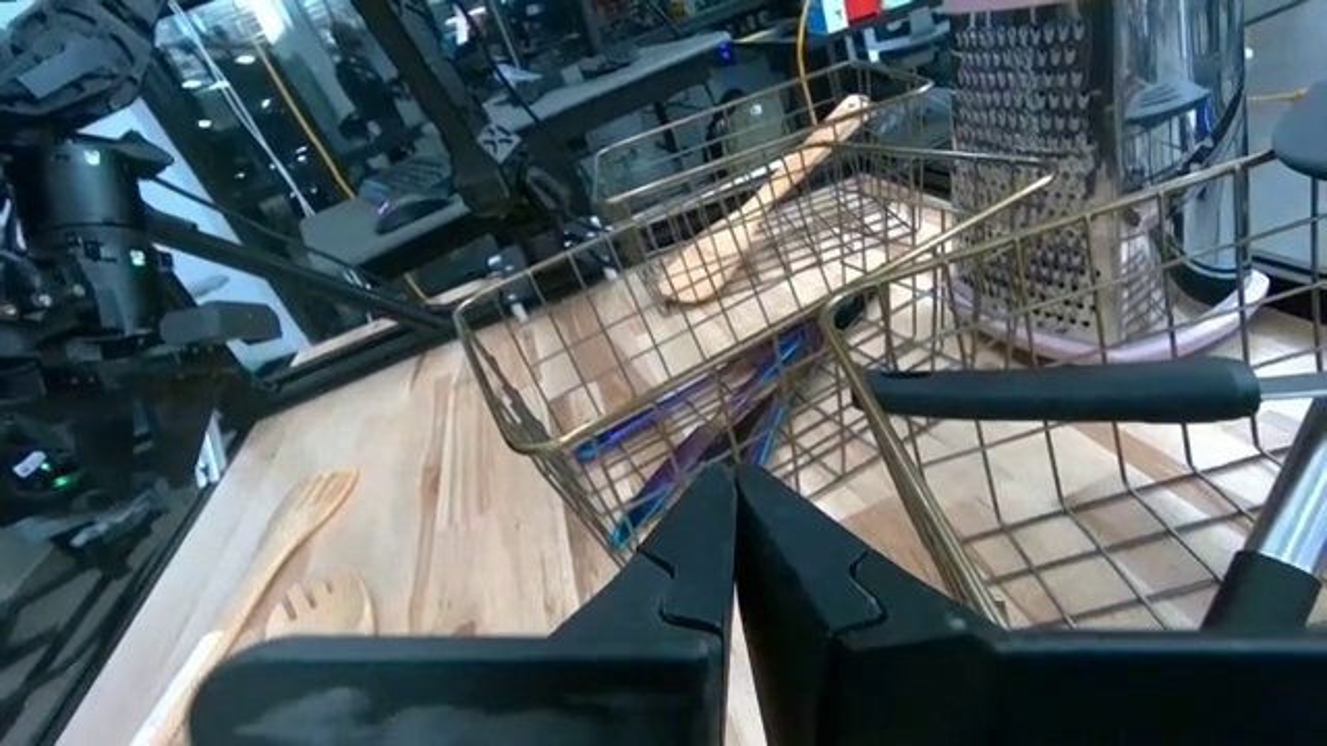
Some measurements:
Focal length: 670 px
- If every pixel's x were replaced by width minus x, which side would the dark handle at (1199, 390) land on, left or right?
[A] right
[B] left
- B
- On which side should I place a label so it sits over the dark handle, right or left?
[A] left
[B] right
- B
